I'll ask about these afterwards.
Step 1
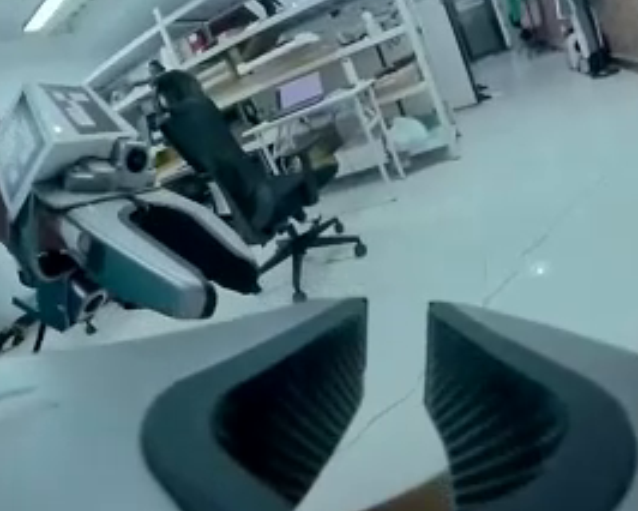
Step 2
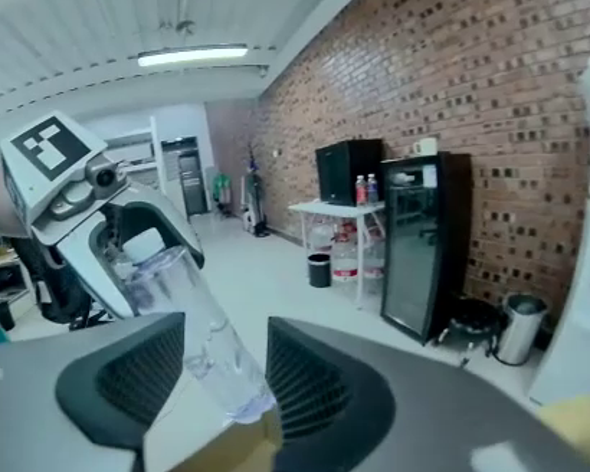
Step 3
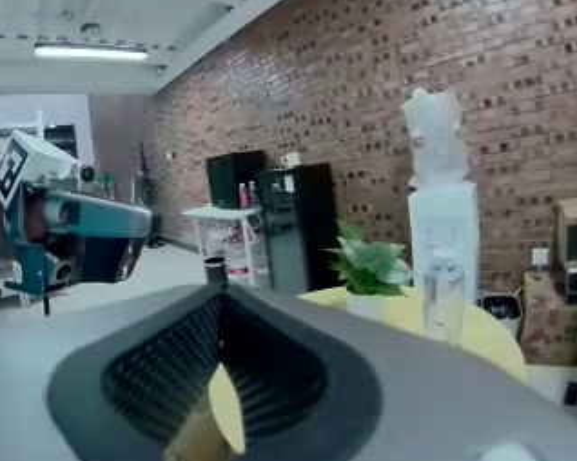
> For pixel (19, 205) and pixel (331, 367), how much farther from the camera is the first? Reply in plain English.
Just about 10.8 centimeters.
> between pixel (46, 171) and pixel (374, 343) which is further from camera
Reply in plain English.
Pixel (46, 171) is further.
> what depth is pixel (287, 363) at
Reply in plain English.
It's roughly 8.8 centimeters from the lens.
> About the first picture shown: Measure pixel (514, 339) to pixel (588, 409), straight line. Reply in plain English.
The distance is about 2.5 centimeters.
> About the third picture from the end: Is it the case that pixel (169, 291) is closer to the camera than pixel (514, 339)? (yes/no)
No.
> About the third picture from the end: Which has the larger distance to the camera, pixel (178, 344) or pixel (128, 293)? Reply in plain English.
The more distant is pixel (128, 293).
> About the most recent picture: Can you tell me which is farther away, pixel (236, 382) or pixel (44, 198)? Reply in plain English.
Pixel (44, 198) is the more distant one.
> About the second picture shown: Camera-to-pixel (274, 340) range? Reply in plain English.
The camera is 10.5 centimeters from pixel (274, 340).
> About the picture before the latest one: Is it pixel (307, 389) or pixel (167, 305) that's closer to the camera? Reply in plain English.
That's pixel (307, 389).
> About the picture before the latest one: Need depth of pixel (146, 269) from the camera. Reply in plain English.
Approximately 13.6 centimeters.
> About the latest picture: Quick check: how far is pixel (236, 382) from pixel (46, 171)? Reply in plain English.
25.7 centimeters
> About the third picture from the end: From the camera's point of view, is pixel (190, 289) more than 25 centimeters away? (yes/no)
No.
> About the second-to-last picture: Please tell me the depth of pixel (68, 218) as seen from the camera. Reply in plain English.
11.3 centimeters, roughly.
